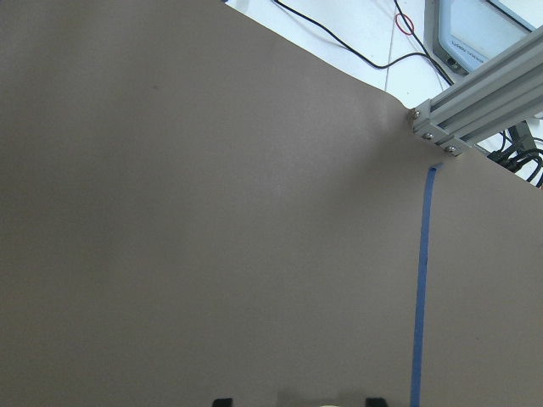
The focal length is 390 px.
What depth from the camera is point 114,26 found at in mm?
305

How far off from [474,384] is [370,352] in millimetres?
119

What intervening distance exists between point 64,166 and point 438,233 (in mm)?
335

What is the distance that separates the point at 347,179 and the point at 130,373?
0.772ft

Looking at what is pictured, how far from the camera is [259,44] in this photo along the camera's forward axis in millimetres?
365

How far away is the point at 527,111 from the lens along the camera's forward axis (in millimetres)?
358

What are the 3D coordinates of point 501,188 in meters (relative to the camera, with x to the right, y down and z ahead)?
(0.270, -0.020, 0.464)

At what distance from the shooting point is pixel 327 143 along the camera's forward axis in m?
0.365

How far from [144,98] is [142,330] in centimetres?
16.7

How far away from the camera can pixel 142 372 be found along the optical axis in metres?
0.241

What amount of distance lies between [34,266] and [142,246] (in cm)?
6.3

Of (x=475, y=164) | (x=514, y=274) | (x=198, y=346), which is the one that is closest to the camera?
(x=198, y=346)

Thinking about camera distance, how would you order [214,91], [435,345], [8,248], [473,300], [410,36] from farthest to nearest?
1. [410,36]
2. [473,300]
3. [435,345]
4. [214,91]
5. [8,248]

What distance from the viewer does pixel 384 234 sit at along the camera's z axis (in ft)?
1.188

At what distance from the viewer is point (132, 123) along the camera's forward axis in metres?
0.288

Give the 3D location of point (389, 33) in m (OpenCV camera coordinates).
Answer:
(0.190, -0.279, 0.636)

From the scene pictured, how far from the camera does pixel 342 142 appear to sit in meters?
0.374

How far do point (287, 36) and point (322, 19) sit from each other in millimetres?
81

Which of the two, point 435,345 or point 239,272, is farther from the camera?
point 435,345

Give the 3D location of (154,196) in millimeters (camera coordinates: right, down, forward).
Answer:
(-82, -7, 278)

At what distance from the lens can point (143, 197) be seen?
275mm

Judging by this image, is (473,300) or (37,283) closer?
(37,283)
